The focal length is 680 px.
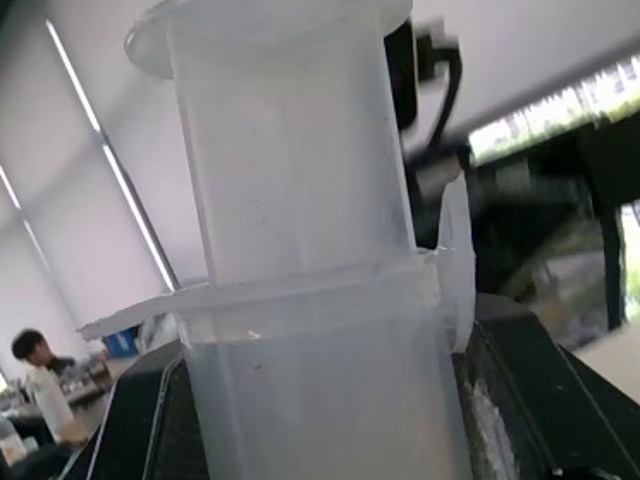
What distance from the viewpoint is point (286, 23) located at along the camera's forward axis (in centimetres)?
8.4

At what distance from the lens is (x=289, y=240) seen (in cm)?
8.4

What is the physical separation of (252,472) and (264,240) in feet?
0.094

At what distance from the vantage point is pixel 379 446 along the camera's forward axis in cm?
8.0

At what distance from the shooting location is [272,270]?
84 millimetres

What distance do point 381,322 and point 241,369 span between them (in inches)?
0.69

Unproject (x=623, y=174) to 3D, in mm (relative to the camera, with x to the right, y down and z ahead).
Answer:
(75, -16, 175)

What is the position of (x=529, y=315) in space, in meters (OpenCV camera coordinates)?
(0.025, 0.009, 0.084)

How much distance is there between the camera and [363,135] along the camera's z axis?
0.286 ft

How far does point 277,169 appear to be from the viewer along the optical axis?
0.084 m

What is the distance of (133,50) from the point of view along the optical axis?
0.298ft

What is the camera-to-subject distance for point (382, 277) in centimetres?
8.1

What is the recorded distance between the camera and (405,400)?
8.1 centimetres

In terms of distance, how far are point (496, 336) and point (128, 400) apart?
45 mm

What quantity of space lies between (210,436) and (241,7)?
0.173ft

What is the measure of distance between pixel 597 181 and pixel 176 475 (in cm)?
13.9

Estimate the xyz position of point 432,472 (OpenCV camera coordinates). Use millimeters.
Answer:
(14, 29, 82)

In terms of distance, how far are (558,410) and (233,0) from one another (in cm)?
5.9
